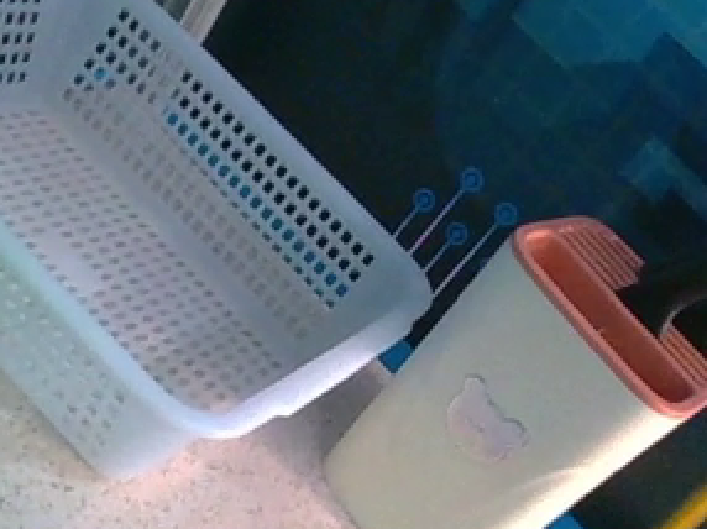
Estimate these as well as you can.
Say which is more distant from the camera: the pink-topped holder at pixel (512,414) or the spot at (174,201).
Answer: the spot at (174,201)
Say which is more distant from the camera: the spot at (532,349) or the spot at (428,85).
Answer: the spot at (428,85)
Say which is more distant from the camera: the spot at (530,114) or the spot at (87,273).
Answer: the spot at (530,114)
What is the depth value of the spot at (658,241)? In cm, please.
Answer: approx. 66.7 cm
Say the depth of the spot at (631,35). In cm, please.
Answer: approx. 65.0 cm
